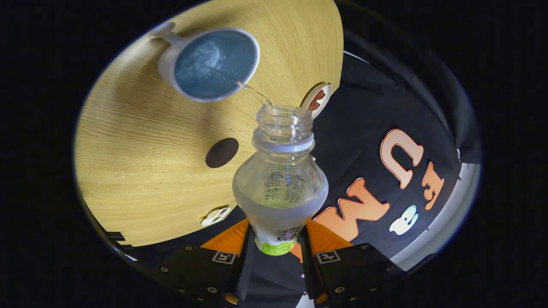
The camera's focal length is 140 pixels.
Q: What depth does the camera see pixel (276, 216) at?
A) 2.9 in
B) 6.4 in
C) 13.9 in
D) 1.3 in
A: A
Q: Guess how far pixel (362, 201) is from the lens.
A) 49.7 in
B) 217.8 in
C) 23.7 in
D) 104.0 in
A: C
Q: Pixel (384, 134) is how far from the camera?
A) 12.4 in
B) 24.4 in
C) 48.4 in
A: B
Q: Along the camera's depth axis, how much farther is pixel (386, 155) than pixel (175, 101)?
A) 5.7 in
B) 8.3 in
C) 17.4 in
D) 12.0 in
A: C
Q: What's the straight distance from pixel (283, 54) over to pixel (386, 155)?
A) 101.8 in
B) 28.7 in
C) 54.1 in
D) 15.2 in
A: B
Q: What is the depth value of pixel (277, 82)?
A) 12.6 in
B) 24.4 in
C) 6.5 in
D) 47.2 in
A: A
